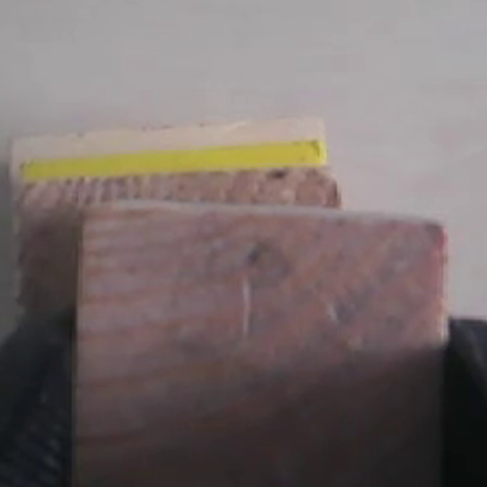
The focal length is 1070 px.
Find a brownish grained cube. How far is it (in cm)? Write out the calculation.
Pixel: (264, 342)
Opposite edges: (74, 394), (437, 406)
Span in pixels = √((437 − 74)² + (406 − 394)²) = 363 px
Actual span ≈ 3.7 cm
Depth = focal length × actual span / span in pixels = 1070 × 3.7 / 363 = 10.9 cm
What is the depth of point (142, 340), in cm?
10.8
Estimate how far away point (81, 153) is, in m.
0.25
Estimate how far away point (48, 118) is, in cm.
34.1
